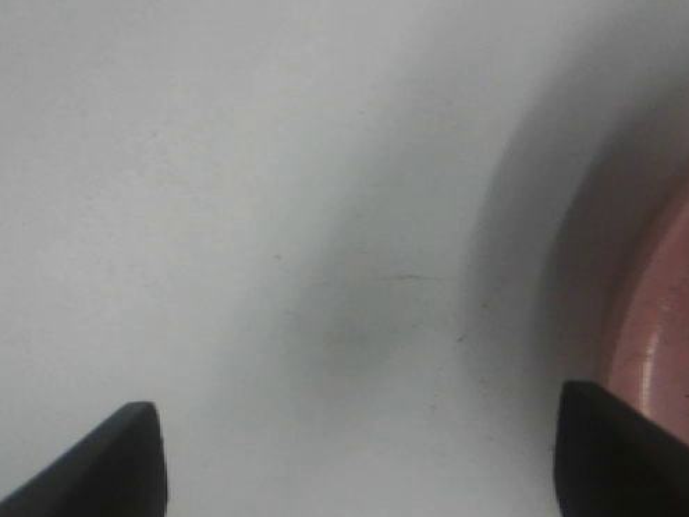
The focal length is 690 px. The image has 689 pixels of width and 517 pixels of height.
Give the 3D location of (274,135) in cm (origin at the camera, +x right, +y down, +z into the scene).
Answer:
(-1.9, -3.4, 19.1)

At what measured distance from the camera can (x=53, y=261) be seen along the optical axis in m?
0.196

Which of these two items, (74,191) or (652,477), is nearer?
(652,477)

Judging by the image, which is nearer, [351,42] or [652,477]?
[652,477]

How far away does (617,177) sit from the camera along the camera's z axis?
0.645 feet

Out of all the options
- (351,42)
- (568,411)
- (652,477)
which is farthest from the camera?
(351,42)

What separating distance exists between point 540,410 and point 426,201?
0.073 meters

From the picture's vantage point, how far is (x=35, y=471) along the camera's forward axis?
0.209 metres

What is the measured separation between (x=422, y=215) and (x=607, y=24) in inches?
2.77

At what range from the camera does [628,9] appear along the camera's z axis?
0.188 meters

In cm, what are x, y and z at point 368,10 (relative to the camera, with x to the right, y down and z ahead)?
(0.6, -6.6, 18.6)

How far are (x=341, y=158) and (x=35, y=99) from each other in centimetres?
8.3

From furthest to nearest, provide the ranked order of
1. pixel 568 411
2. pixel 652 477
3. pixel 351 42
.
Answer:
pixel 351 42 → pixel 568 411 → pixel 652 477

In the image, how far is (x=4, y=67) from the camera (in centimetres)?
18.6

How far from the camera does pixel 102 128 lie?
0.190 metres

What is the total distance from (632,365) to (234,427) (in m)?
0.117

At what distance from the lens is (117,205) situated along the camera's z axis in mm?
194

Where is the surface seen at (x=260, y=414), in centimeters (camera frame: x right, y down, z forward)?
(-2.5, 4.7, 20.8)

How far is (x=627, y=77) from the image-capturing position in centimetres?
19.1

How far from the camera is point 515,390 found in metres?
0.209

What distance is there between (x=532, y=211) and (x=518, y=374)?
0.049m

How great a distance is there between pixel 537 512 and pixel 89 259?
0.154 metres

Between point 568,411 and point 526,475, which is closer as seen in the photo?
point 568,411
